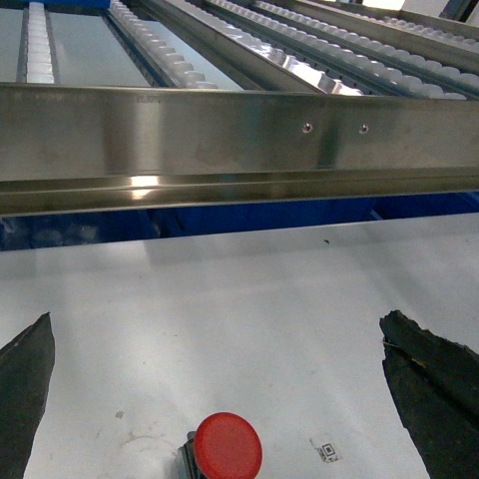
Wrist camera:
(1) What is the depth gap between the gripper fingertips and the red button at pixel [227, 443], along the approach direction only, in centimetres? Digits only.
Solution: 5.8
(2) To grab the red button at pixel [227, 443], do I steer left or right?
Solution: right
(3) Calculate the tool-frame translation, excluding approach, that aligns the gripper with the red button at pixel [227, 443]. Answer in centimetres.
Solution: 1.5 right and 12.9 down
